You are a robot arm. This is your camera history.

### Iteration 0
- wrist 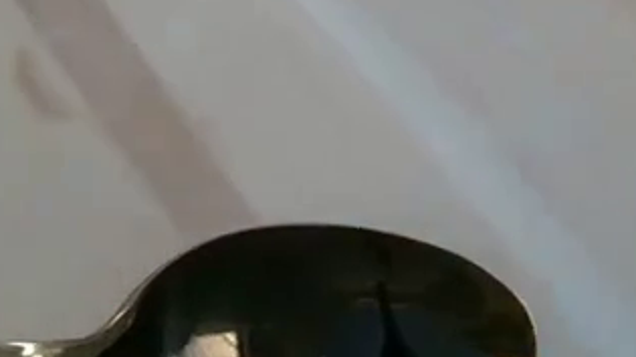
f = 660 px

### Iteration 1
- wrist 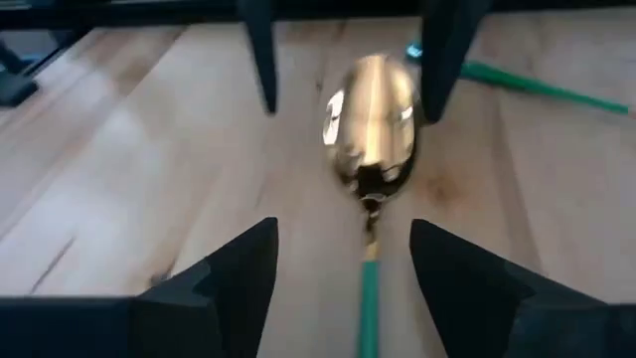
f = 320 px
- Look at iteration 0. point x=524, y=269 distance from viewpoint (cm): 11
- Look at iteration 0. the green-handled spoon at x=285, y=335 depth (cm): 10
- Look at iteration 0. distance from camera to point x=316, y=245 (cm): 10
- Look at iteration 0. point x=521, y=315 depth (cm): 10
